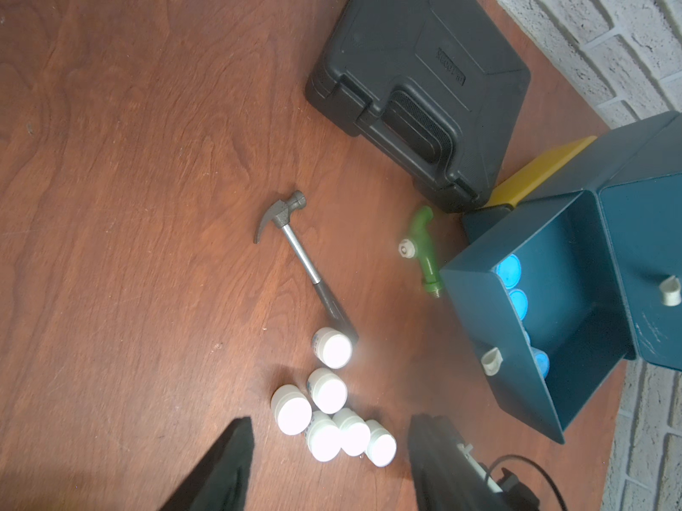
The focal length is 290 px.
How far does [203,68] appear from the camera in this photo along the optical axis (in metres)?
0.272

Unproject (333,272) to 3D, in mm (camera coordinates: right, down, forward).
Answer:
(-9, 19, 325)

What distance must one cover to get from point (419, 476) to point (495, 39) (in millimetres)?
418

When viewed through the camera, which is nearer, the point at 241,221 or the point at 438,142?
the point at 241,221

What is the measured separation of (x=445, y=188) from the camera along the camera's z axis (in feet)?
1.080

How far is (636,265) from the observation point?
26.5 cm

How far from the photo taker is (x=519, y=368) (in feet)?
0.901

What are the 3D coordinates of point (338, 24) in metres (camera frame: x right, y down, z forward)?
(-0.003, -0.200, 0.270)

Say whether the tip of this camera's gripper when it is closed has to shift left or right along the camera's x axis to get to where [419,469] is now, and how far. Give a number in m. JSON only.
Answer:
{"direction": "right", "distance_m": 0.025}

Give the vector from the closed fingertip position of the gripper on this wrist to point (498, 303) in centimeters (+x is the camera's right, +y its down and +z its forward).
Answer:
(14.1, -1.3, 16.1)

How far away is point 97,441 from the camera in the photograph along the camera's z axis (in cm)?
23.2

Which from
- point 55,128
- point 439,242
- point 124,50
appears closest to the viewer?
point 55,128

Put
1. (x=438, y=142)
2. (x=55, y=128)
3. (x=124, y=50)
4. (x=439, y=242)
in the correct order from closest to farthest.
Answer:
(x=55, y=128) → (x=124, y=50) → (x=438, y=142) → (x=439, y=242)

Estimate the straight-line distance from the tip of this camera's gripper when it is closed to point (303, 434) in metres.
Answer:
0.255

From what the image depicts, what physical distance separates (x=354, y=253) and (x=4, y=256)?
29.9 cm

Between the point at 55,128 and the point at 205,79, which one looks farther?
the point at 205,79

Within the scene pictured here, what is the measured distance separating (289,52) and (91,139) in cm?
20.1

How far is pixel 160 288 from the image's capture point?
0.834 feet

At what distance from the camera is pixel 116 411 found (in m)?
0.238

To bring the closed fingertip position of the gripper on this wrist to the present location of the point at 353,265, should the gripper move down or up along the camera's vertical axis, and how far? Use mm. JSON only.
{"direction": "up", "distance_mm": 41}

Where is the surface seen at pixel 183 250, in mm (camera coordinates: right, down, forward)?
(-147, -4, 263)

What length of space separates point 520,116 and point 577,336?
315mm

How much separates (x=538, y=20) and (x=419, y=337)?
0.503 meters

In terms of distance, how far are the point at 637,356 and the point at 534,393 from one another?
4.59 inches

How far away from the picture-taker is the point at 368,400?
0.341 meters

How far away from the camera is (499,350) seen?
28.3 centimetres
